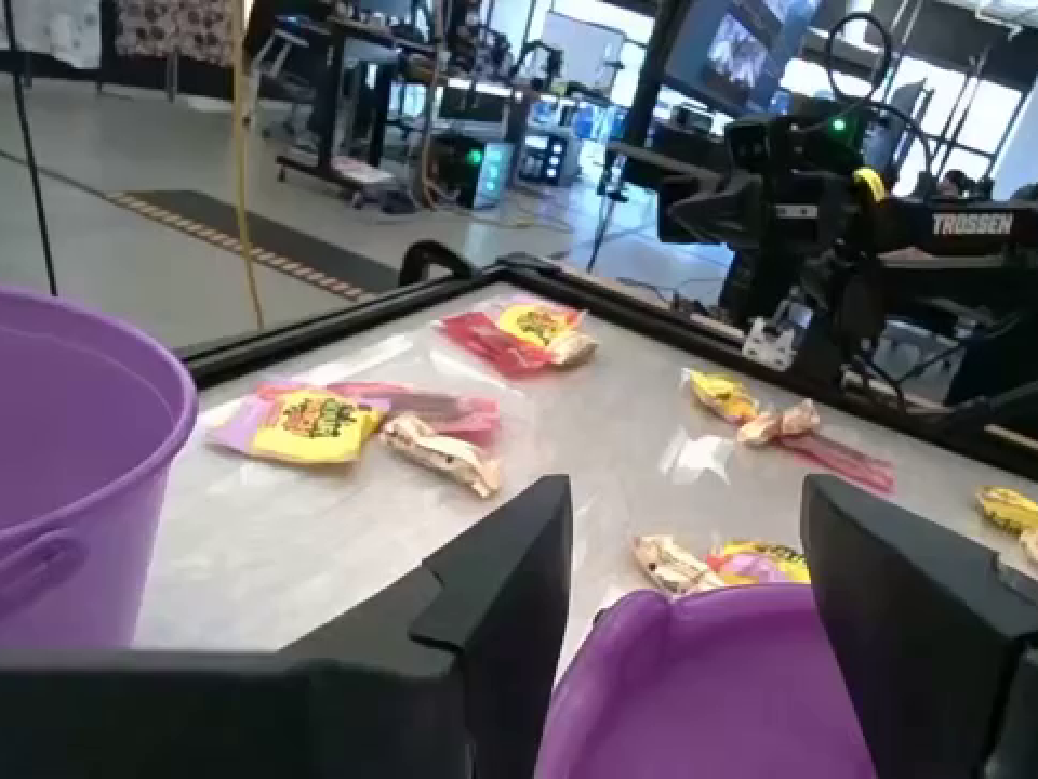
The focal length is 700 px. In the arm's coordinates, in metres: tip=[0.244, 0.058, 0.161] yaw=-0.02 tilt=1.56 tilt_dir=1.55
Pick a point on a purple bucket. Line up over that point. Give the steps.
Purple bucket: at (61, 392)
Going straight down, the gripper lands at: (620, 709)
Error right in the image ≈ -0.180 m
Error up in the image ≈ 0.113 m
Image right, in the arm's axes = (cos(yaw), sin(yaw)) = (cos(-0.02), sin(-0.02)) = (1.000, -0.020)
Image up, in the arm's axes = (-sin(yaw), cos(yaw)) = (0.020, 1.000)
Move = error right × image right + error up × image up = -0.180 × (1.000, -0.020) + 0.113 × (0.020, 1.000) = (-0.178, 0.117) m
Target = tip + move = (0.244, 0.058) + (-0.178, 0.117) = (0.066, 0.175) m
Distance to move = √((-0.178)² + 0.117²) = 0.213 m
Lined up already (within 0.02 m)? 0.213 ≥ 0.02, so no
